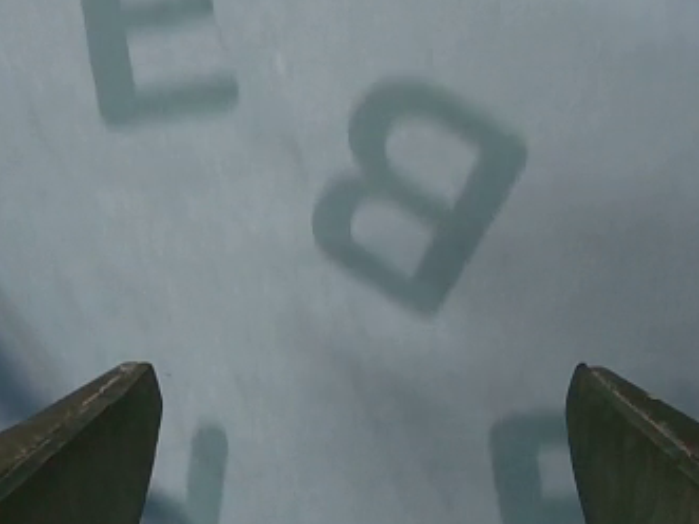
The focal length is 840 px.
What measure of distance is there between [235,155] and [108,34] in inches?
2.00

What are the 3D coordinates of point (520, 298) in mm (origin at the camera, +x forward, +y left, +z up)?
(218, -45, -10)

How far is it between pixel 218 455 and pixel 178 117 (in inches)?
3.83

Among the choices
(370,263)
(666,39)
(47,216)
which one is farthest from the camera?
(47,216)

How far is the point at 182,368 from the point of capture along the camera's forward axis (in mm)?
241

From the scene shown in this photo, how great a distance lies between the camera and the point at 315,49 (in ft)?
0.733

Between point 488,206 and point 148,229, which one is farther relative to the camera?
point 148,229

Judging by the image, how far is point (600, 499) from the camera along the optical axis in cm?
12.6

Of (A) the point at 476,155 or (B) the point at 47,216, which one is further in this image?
(B) the point at 47,216

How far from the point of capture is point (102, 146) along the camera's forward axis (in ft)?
0.787

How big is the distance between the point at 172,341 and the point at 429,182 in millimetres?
87

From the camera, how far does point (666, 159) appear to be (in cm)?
20.7

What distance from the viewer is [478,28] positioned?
0.214 metres

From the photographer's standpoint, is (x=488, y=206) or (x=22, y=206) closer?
(x=488, y=206)

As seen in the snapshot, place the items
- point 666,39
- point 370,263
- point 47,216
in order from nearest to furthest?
point 666,39, point 370,263, point 47,216

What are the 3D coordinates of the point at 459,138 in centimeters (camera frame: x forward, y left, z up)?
(21.7, -2.9, 3.2)

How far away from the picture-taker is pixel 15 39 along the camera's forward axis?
0.243 metres

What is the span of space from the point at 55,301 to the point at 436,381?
0.377ft

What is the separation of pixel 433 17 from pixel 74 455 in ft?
0.496

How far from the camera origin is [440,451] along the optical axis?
0.744 feet

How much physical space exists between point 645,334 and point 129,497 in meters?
0.138

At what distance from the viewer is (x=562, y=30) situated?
20.9 cm

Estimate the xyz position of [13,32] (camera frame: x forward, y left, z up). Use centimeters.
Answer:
(24.3, 9.8, 6.7)
